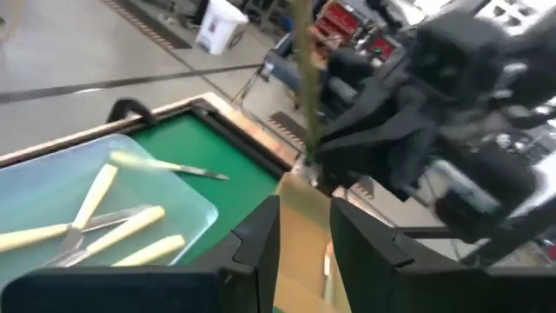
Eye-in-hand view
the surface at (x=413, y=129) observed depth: 7.4 in.
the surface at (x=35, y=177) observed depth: 12.2 in.
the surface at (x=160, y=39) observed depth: 122.4 in.
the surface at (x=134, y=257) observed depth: 13.2 in.
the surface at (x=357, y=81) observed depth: 10.0 in.
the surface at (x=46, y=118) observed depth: 59.8 in.
